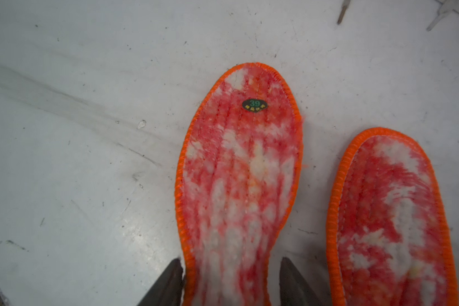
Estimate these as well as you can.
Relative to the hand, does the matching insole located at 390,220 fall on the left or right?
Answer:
right
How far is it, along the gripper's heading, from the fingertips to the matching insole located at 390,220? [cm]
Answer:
2.7 cm
